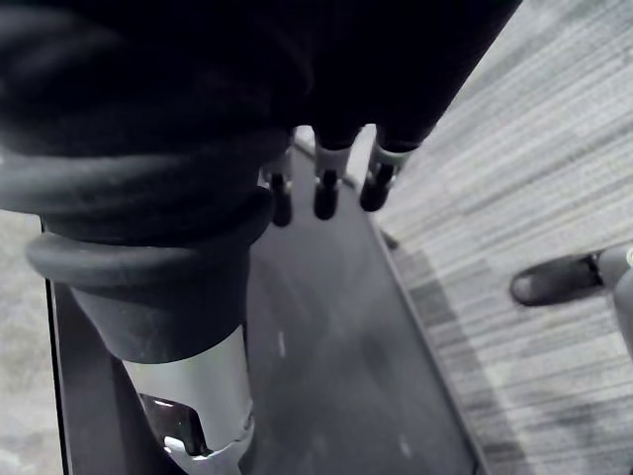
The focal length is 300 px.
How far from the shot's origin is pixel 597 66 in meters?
0.48

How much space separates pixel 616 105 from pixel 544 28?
19.4 centimetres

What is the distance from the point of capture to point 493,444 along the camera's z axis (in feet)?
1.68

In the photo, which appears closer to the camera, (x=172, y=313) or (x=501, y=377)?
(x=172, y=313)

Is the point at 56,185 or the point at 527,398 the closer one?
the point at 56,185

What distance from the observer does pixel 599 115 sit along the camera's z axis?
47.5cm

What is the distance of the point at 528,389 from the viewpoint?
1.605ft

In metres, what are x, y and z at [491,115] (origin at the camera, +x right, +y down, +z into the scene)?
(0.347, -0.254, 0.569)

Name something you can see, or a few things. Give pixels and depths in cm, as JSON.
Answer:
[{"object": "floor", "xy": [534, 139], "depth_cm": 52.4}]

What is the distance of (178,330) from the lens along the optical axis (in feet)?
0.22

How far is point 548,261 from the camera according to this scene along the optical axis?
1.617ft

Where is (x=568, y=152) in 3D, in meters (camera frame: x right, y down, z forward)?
(0.432, -0.160, 0.494)

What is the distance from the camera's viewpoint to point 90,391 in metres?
0.10

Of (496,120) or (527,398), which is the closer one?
(527,398)

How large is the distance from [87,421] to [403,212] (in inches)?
24.88

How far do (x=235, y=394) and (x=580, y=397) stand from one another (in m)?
0.60

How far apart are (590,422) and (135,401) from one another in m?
0.63

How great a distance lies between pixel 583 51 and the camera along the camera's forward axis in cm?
49.5
